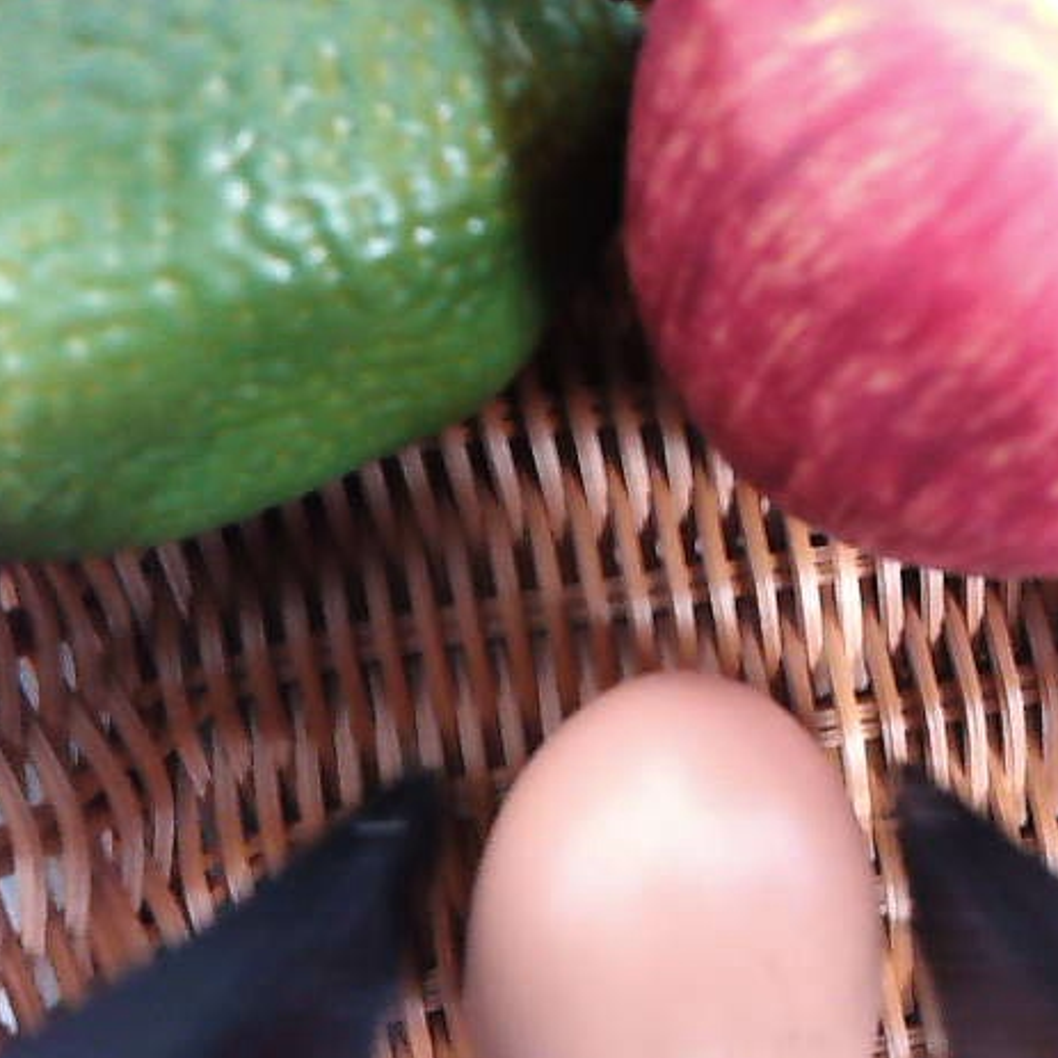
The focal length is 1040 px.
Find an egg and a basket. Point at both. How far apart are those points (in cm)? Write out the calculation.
Egg: at (675, 910), depth ≈ 9.3 cm
Basket: at (147, 723), depth ≈ 12.7 cm
Gap in the image plane ≈ 6.5 cm
Depth gap = 12.7 - 9.3 = 3.4 cm
Distance = √(gap in the image plane² + depth gap²) = √(6.5² + 3.4²) = 7.3 cm
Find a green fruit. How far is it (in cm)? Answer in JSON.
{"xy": [243, 243], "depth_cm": 7.6}
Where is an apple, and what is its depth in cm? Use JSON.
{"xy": [1004, 273], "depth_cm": 5.9}
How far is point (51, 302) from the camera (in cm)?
7.4
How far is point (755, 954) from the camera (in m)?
0.09
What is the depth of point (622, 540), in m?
0.13
